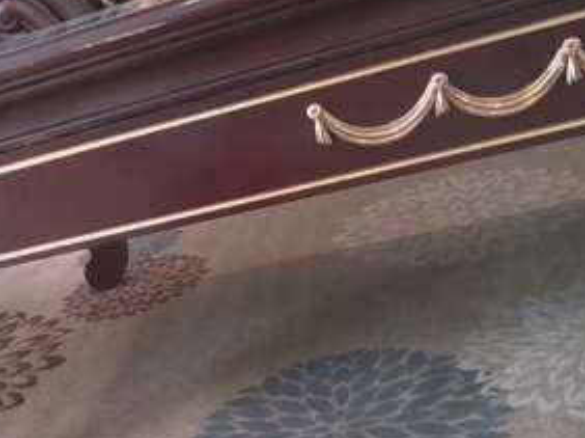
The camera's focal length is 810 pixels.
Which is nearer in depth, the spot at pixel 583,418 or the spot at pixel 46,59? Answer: the spot at pixel 46,59
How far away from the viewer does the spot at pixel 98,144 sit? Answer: 0.80m
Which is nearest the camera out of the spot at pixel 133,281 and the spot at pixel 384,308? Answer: the spot at pixel 384,308
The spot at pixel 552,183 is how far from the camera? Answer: 1.56m
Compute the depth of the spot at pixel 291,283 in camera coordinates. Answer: 1.42m
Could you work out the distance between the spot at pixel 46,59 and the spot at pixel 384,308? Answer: 0.67m
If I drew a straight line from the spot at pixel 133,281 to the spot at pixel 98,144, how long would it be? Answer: 0.86m
